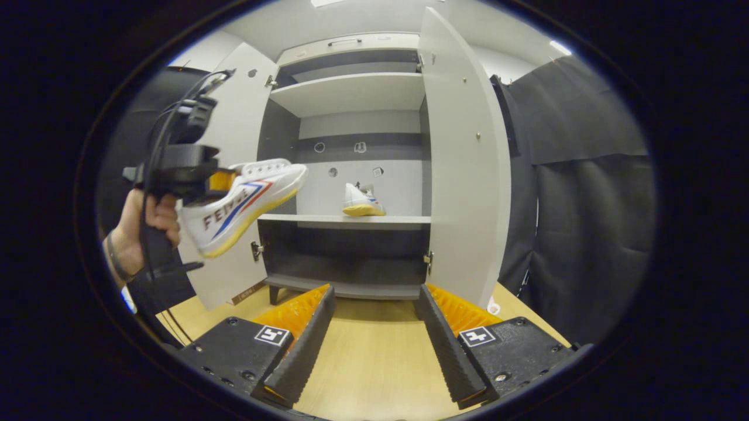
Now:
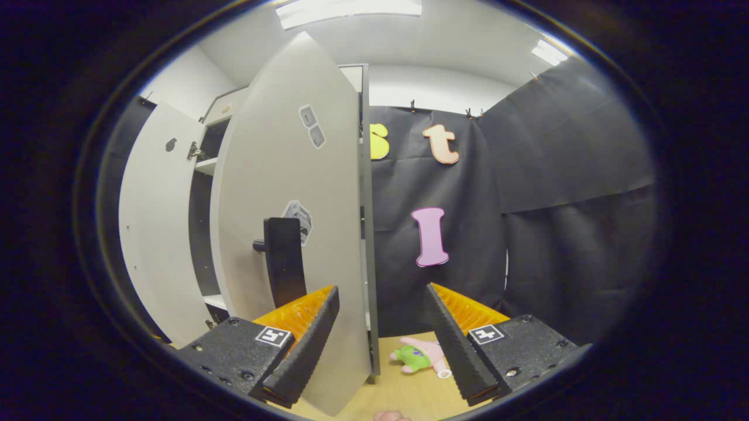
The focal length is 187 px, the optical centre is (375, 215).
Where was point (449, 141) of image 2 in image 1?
hidden
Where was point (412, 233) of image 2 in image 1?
hidden
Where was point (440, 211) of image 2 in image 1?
hidden
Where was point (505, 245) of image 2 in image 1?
[536, 194]
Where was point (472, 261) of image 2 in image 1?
hidden
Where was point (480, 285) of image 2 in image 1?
[514, 229]
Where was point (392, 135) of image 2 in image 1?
hidden
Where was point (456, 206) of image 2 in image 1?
hidden
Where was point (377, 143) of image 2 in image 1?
hidden
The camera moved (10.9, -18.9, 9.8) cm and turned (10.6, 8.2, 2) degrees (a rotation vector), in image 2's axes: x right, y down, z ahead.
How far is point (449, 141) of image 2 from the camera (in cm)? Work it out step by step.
Match in image 1: hidden, so can't triangulate
Estimated depth ~ 91.1 cm
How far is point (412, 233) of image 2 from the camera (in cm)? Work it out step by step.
Match in image 1: hidden, so can't triangulate
Estimated depth ~ 80.8 cm
